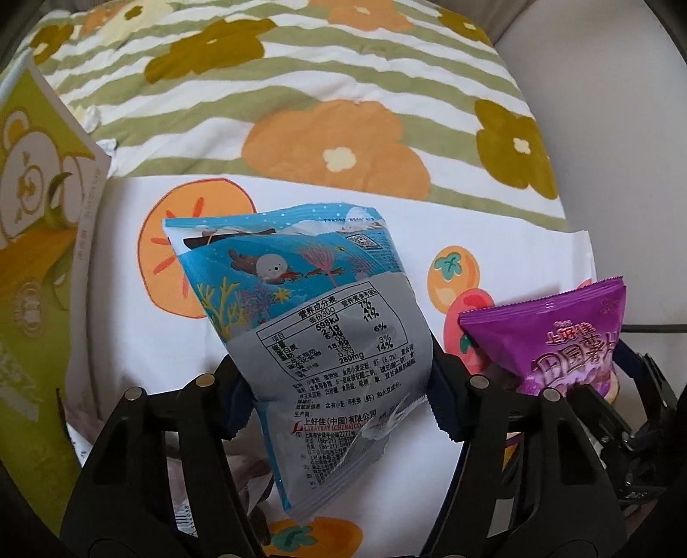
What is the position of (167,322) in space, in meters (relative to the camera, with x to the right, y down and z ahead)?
(-0.113, 0.035, 0.140)

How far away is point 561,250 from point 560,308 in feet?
0.410

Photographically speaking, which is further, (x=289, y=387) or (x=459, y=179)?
(x=459, y=179)

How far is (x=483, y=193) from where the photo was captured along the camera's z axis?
43.5 cm

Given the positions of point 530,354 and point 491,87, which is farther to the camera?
point 491,87

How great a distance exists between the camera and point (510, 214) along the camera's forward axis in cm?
43.9

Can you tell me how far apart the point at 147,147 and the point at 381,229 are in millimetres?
446

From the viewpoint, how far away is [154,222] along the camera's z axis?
14.2 centimetres

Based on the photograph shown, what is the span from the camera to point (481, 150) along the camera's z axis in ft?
1.508

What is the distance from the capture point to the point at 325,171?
1.282 feet

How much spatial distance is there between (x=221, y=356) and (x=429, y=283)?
5.71 inches

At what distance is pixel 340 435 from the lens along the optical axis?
0.084 meters

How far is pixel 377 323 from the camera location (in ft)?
0.299

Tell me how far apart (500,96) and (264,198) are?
71.8 cm

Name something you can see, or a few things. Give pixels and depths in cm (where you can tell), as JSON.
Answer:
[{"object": "white fruit-print cloth", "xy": [507, 240], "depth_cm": 19.7}, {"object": "green bear-print box", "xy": [34, 240]}]

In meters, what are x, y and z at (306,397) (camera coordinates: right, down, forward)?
(-0.013, 0.045, 0.082)

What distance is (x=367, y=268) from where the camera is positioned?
9.9cm

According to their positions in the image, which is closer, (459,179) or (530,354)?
(530,354)
